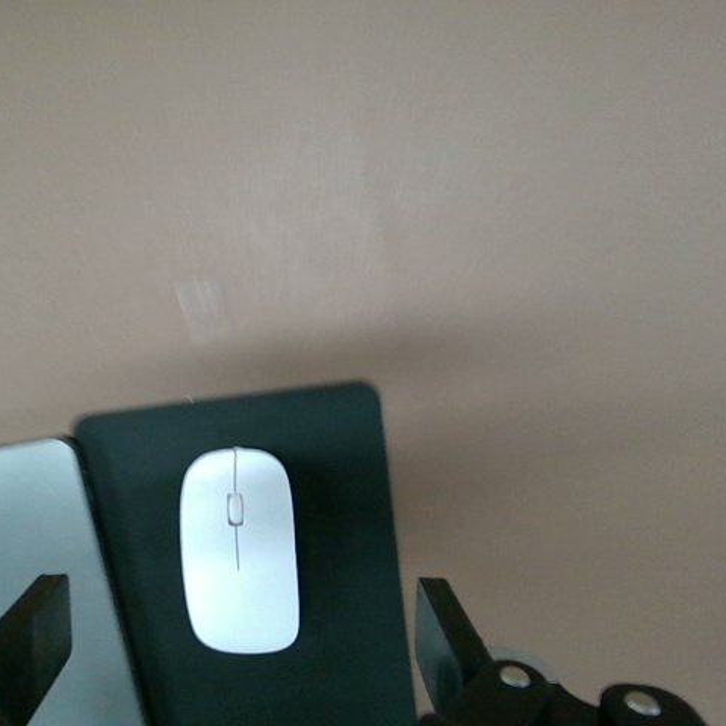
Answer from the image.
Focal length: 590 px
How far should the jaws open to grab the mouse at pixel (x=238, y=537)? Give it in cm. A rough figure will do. 6 cm
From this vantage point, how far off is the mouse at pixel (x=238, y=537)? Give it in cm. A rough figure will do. 30 cm
